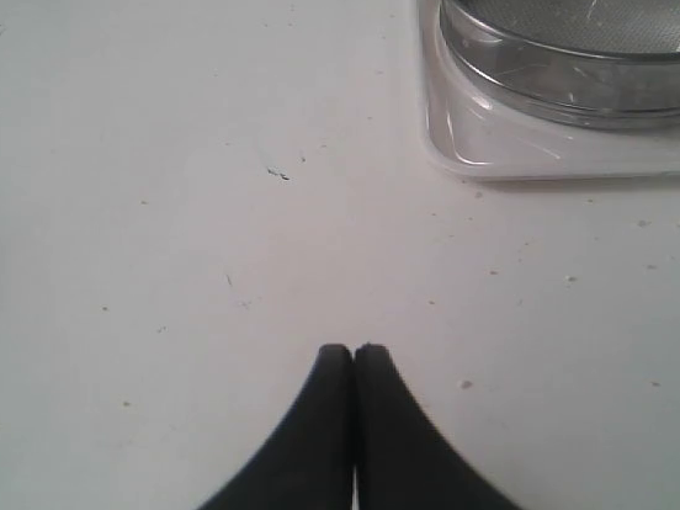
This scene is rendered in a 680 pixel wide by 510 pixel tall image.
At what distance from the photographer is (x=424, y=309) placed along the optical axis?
0.255 metres

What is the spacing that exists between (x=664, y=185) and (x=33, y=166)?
1.060 ft

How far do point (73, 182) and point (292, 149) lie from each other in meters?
0.115

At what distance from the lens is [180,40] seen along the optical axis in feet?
1.320

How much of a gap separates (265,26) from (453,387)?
28.5 centimetres

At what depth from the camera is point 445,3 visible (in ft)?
1.060

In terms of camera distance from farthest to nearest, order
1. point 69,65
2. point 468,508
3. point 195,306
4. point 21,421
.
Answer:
point 69,65 → point 195,306 → point 21,421 → point 468,508

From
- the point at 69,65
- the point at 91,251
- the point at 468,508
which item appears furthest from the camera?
the point at 69,65

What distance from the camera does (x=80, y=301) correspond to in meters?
0.268

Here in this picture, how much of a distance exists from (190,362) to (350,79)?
20.1 cm

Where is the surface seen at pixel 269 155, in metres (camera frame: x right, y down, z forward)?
(-0.038, -0.053, 0.323)

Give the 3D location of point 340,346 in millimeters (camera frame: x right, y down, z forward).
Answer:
(0, 37, 246)

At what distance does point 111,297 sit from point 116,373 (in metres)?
0.039

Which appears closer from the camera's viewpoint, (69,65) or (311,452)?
(311,452)

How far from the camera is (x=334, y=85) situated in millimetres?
360

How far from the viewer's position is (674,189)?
0.958 ft

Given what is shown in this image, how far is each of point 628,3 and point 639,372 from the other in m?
0.263

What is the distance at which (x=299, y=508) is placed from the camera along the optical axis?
0.222 feet

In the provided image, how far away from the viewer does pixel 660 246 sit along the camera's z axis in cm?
27.0

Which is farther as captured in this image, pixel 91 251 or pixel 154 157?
pixel 154 157

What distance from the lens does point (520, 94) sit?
0.317 meters

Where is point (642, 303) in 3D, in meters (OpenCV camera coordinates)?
(0.124, 0.020, 0.252)

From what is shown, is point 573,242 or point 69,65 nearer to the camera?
point 573,242
